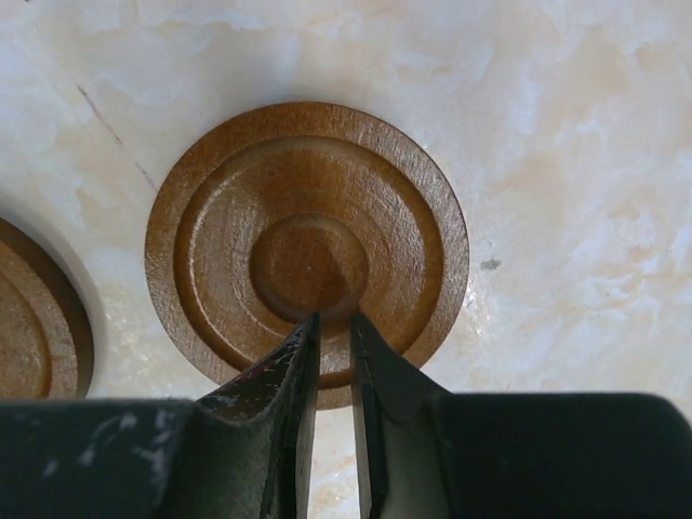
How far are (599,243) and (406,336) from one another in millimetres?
81

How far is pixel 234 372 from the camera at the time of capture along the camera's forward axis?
0.153 m

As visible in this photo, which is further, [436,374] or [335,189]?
[436,374]

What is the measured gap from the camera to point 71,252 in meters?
0.149

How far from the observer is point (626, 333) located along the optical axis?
16.9 centimetres

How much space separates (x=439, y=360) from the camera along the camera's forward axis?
0.168m

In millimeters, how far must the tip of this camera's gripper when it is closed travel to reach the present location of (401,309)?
24

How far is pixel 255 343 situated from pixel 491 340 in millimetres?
91

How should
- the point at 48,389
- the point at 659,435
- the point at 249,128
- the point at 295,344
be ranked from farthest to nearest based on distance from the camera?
the point at 48,389 → the point at 249,128 → the point at 295,344 → the point at 659,435

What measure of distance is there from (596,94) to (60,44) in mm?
175

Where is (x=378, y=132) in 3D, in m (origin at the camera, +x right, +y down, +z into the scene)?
(0.010, -0.041, 0.134)

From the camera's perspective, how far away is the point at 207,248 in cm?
14.3

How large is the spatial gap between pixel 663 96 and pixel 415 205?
9.4 centimetres

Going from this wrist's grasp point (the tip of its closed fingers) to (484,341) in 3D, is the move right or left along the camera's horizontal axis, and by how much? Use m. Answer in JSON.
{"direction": "right", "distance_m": 0.059}

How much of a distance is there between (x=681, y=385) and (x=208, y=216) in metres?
0.203

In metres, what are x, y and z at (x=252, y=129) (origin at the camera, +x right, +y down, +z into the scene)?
(-0.029, -0.042, 0.132)

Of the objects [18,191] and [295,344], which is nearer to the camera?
[295,344]

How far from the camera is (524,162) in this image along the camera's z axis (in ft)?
0.485

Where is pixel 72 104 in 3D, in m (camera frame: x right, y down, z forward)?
(-0.088, -0.051, 0.136)

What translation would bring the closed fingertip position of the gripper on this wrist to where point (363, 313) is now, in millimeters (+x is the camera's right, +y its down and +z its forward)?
(10, -2, 3)

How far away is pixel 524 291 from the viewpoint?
162 millimetres

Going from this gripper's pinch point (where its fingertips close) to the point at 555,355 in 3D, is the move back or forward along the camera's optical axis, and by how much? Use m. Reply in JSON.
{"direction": "forward", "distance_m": 0.021}

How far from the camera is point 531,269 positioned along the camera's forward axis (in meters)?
0.159

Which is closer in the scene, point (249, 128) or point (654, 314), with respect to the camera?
point (249, 128)

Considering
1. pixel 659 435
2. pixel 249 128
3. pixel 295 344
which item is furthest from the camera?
pixel 249 128

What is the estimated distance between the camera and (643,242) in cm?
15.8

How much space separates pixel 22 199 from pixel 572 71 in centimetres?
19.1
